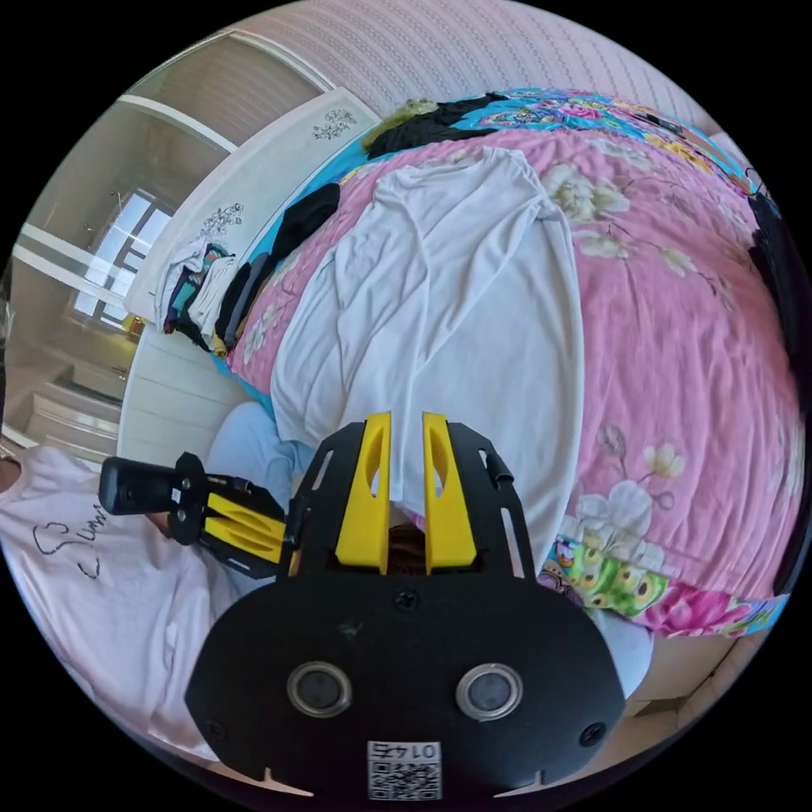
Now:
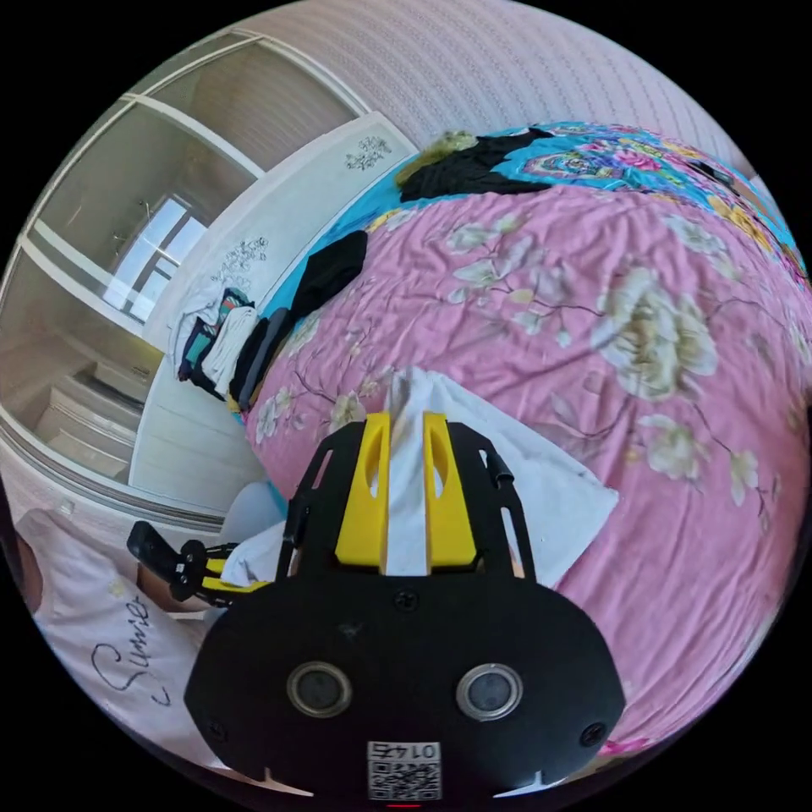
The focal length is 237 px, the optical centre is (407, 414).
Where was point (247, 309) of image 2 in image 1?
[229, 259]
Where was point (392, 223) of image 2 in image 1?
[361, 173]
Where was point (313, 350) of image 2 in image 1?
[297, 270]
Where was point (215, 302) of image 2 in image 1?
[200, 253]
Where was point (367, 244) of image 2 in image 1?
[340, 192]
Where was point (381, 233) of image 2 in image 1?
[351, 182]
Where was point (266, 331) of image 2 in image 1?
[248, 273]
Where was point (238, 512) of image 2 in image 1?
[228, 426]
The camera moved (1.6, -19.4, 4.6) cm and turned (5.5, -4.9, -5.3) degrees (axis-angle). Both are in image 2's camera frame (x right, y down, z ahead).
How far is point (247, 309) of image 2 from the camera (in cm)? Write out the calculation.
Match in image 1: (229, 259)
Lens distortion: too large to triangulate
Depth by eye ~ 67.3 cm
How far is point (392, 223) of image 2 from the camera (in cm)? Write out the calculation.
Match in image 1: (361, 173)
Lens distortion: too large to triangulate
Depth by eye ~ 61.2 cm
